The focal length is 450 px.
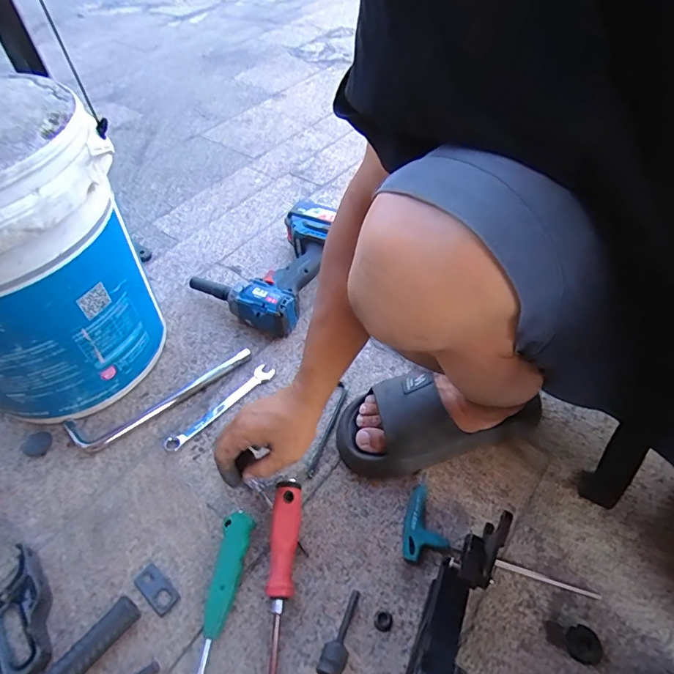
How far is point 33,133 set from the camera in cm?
40.6

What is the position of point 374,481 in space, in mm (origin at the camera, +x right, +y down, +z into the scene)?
(45, 172, 535)

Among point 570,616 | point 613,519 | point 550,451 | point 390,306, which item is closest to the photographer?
point 390,306

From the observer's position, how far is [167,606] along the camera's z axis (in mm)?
455

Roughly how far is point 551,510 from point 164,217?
0.80m

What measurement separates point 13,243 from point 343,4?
1640 millimetres

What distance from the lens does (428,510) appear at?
0.51 m

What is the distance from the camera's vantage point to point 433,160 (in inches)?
8.61

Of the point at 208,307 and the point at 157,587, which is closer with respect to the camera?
the point at 157,587

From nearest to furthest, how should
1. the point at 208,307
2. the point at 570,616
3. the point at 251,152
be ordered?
the point at 570,616 → the point at 208,307 → the point at 251,152

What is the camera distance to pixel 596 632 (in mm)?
430

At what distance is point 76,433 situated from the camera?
574 millimetres

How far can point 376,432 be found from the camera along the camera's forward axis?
545 mm

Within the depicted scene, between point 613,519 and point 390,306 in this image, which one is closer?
point 390,306

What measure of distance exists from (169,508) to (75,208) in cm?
33.7

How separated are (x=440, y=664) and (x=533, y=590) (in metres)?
0.16

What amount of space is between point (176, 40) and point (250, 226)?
1.03m

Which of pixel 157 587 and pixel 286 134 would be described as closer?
pixel 157 587

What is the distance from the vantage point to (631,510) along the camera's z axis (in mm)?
502

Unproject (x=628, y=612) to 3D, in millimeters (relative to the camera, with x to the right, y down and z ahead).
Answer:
(285, 269, 441)

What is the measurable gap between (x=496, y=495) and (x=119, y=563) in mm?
422

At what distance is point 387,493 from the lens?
52.4 centimetres

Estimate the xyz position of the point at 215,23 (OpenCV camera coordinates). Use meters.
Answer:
(-0.420, -1.086, 1.556)
